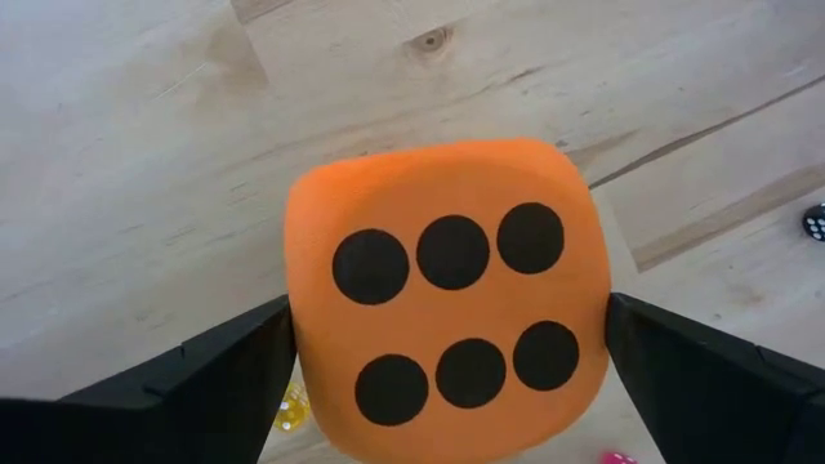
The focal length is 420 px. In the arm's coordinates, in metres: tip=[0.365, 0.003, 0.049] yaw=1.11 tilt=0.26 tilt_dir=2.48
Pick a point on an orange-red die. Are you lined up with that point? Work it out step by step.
Orange-red die: pixel (447, 275)
Spot straight below the gripper: (454, 308)
Error right in the image ≈ -0.003 m
Error up in the image ≈ 0.011 m
Image right, in the arm's axes = (cos(yaw), sin(yaw)) = (cos(1.11), sin(1.11)) = (0.445, 0.896)
Image up, in the arm's axes = (-sin(yaw), cos(yaw)) = (-0.896, 0.445)
Move = error right × image right + error up × image up = -0.003 × (0.445, 0.896) + 0.011 × (-0.896, 0.445) = (-0.011, 0.002) m
Goal = tip + move = (0.365, 0.003) + (-0.011, 0.002) = (0.354, 0.005) m
Distance to move = √((-0.011)² + 0.002²) = 0.011 m
Lined up (within 0.02 m)? 0.011 < 0.02, so yes
